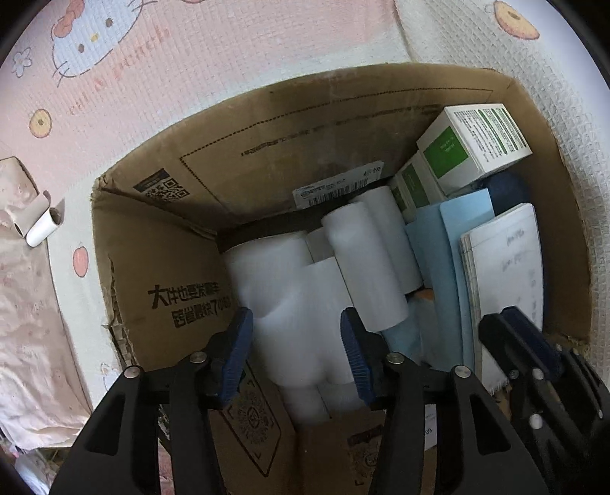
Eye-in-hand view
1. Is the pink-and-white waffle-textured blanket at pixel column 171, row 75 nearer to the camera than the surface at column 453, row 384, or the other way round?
surface at column 453, row 384
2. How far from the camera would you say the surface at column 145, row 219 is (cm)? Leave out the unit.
11.8
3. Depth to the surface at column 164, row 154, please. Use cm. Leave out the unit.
9.2
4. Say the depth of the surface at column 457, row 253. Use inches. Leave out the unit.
4.6
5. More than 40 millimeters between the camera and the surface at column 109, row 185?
Yes.
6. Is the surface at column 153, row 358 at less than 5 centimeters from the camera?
No.
